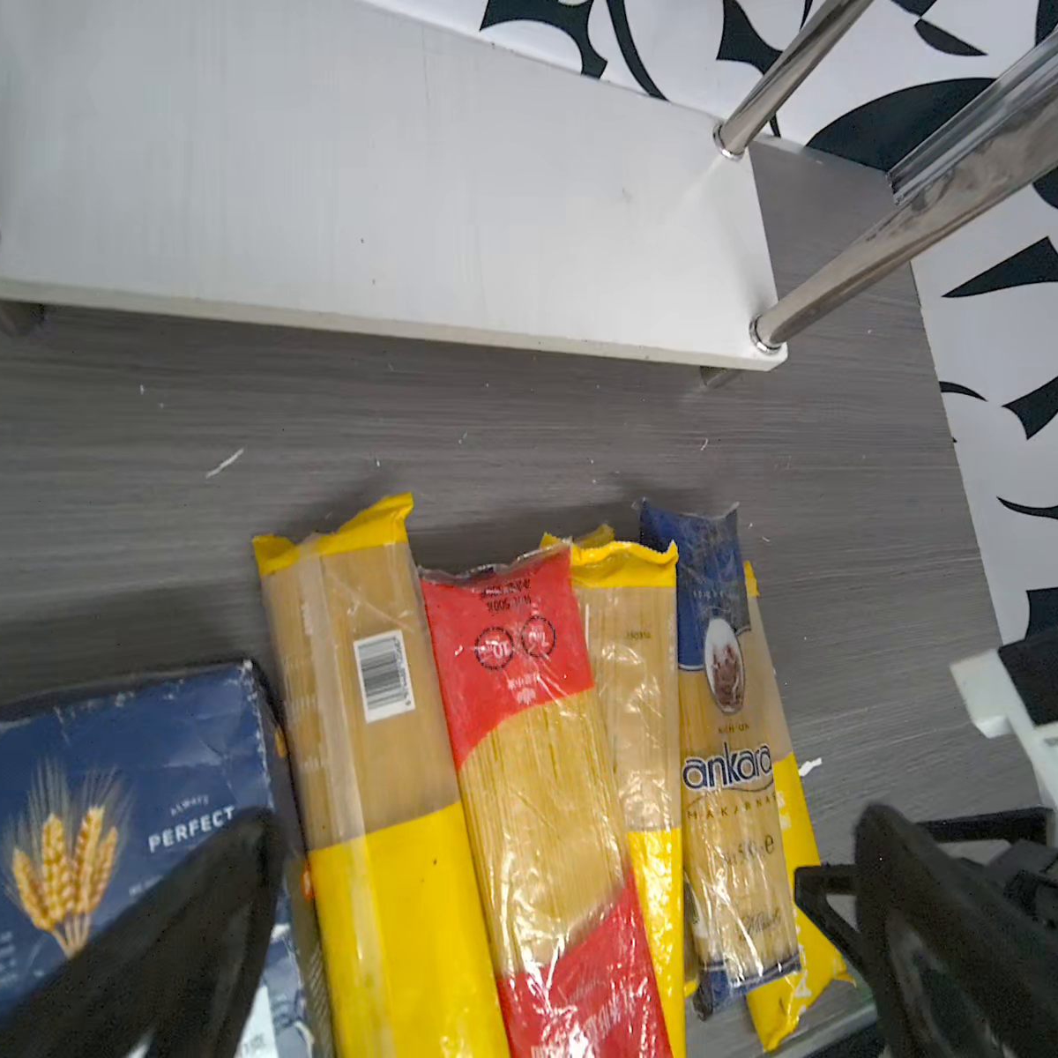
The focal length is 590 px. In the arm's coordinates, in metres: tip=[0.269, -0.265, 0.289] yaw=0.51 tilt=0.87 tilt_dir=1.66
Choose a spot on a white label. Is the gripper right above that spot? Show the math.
White label: at (382, 663)
Where the gripper would land: (358, 755)
Offset right in the image ≈ 0.007 m
Offset up in the image ≈ 0.041 m
Image right, in the arm's axes = (cos(yaw), sin(yaw)) = (cos(0.51), sin(0.51)) = (0.873, 0.488)
Image up, in the arm's axes = (-sin(yaw), cos(yaw)) = (-0.488, 0.873)
Move = offset right * image right + offset up * image up = 0.007 * (0.873, 0.488) + 0.041 * (-0.488, 0.873) = (-0.014, 0.039) m
Target = tip + move = (0.269, -0.265) + (-0.014, 0.039) = (0.255, -0.226) m
Distance to move = sqrt((-0.014)^2 + 0.039^2) = 0.041 m
Lined up (within 0.02 m)? 0.041 >= 0.02, so no
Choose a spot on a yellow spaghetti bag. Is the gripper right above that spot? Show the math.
Yellow spaghetti bag: at (411, 979)
Where the gripper would land: (358, 755)
Offset right in the image ≈ 0.028 m
Offset up in the image ≈ -0.088 m
Image right, in the arm's axes = (cos(yaw), sin(yaw)) = (cos(0.51), sin(0.51)) = (0.873, 0.488)
Image up, in the arm's axes = (-sin(yaw), cos(yaw)) = (-0.488, 0.873)
Move = offset right * image right + offset up * image up = 0.028 * (0.873, 0.488) + (-0.088) * (-0.488, 0.873) = (0.067, -0.063) m
Target = tip + move = (0.269, -0.265) + (0.067, -0.063) = (0.336, -0.328) m
Distance to move = sqrt(0.067^2 + (-0.063)^2) = 0.092 m
Lined up (within 0.02 m)? 0.092 >= 0.02, so no
